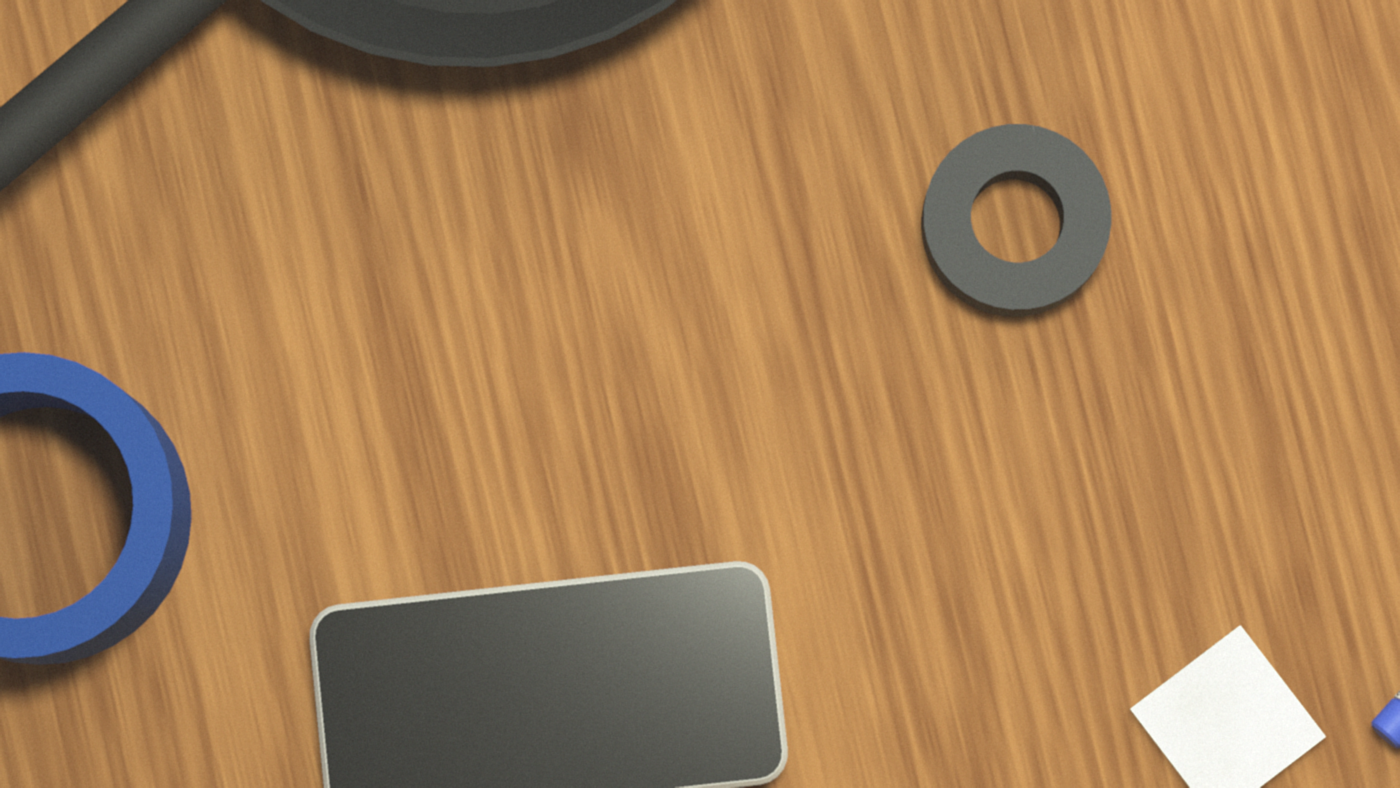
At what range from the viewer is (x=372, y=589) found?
4.522 ft

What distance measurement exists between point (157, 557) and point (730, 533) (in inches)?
7.75

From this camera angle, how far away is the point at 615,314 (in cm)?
138.9

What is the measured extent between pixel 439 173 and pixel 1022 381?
215 mm

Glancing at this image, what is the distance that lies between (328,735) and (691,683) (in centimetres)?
12.5

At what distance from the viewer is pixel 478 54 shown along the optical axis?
53.40 inches

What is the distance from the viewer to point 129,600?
1330mm

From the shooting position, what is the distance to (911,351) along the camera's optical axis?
138.6 centimetres

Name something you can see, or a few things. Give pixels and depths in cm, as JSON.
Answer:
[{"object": "tile", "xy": [1227, 718], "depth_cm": 136.7}]

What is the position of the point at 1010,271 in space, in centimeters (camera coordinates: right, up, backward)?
(10.6, 4.2, -137.0)

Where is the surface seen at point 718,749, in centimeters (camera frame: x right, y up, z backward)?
(0.6, -12.1, -136.3)

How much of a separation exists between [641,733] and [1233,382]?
0.780 feet

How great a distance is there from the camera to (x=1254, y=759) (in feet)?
4.479

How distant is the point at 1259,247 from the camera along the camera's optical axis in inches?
54.71

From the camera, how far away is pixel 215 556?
1380 millimetres
